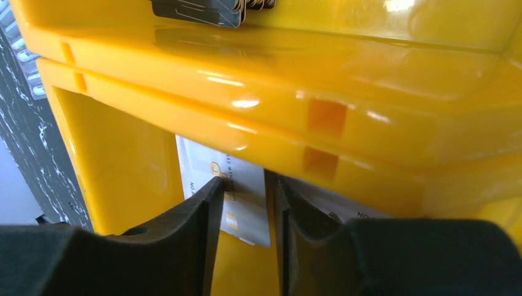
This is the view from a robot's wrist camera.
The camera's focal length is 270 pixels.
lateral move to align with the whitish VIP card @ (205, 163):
23 millimeters to the left
